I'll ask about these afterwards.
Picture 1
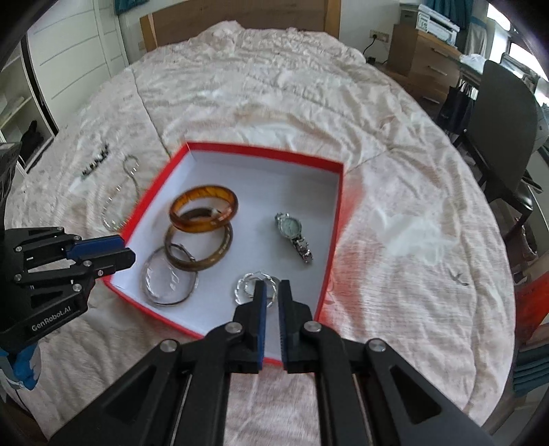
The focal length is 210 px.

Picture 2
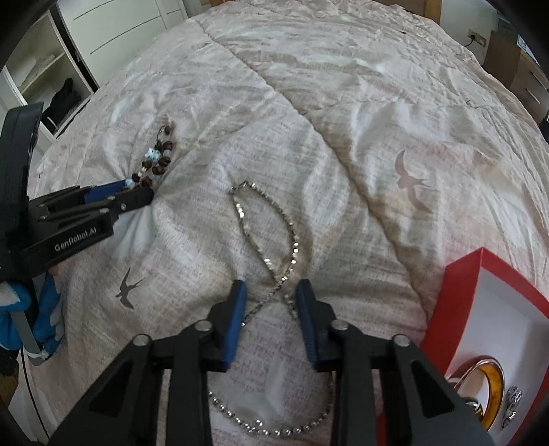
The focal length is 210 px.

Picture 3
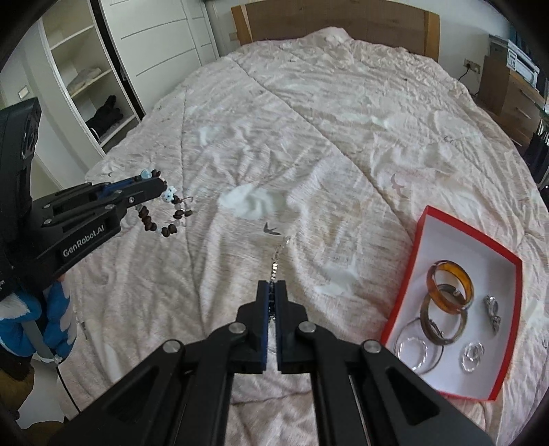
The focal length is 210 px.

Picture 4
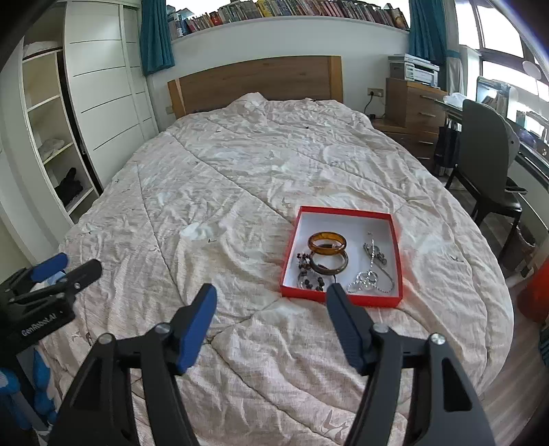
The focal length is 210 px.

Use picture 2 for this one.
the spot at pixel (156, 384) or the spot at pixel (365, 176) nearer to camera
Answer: The spot at pixel (156, 384).
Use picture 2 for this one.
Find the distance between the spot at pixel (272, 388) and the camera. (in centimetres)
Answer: 8.5 cm.
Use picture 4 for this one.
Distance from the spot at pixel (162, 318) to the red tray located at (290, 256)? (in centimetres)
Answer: 27.3 cm.
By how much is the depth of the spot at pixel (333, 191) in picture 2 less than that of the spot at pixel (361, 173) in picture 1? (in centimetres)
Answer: 12.6 cm.
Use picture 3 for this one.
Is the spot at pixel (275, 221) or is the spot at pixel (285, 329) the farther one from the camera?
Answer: The spot at pixel (275, 221).
